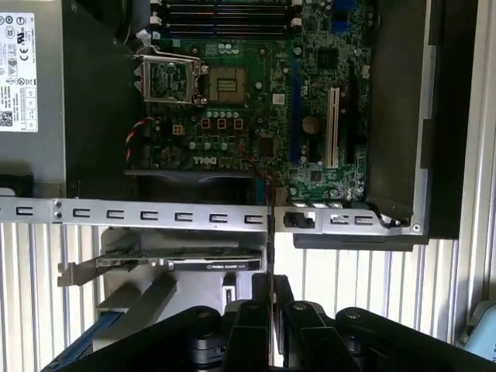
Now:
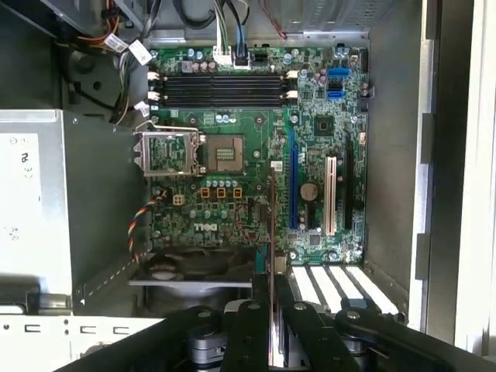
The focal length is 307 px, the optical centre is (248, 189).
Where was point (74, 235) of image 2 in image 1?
[70, 126]
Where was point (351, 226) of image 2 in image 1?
[353, 162]
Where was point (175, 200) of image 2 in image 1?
[175, 129]
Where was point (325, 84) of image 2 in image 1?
[330, 16]
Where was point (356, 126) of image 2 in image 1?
[360, 60]
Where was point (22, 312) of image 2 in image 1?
[14, 194]
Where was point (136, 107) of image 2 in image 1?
[137, 35]
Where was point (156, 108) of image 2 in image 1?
[158, 36]
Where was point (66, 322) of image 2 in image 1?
[59, 204]
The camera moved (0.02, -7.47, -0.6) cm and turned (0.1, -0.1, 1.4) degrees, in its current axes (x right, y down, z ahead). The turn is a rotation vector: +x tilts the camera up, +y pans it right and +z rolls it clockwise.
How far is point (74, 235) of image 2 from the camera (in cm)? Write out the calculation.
Match in image 1: (70, 126)
Lens distortion: small
Corrected for the turn = (70, 126) rotated by (-0.1, 0.1, -1.4) degrees = (69, 131)
Disparity in y = 131 - 235 = -104 px
Pixels from centre = 131 - 189 = -58 px
Depth = (focal length * move down - pixels from centre * move ahead) / disparity = (307 * (-7.47) - (-58) * (-0.6)) / (-104) = (-2293.29 - 34.8) / (-104) = -2328.09 / (-104) = 22.4 cm
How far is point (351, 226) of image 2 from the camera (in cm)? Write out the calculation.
Match in image 1: (353, 162)
Lens distortion: small
Corrected for the turn = (353, 162) rotated by (-0.1, 0.1, -1.4) degrees = (353, 160)
Disparity in y = 160 - 226 = -66 px
Pixels from centre = 160 - 189 = -29 px
Depth = (focal length * move down - pixels from centre * move ahead) / disparity = (307 * (-7.47) - (-29) * (-0.6)) / (-66) = (-2293.29 - 17.4) / (-66) = -2310.69 / (-66) = 35.0 cm
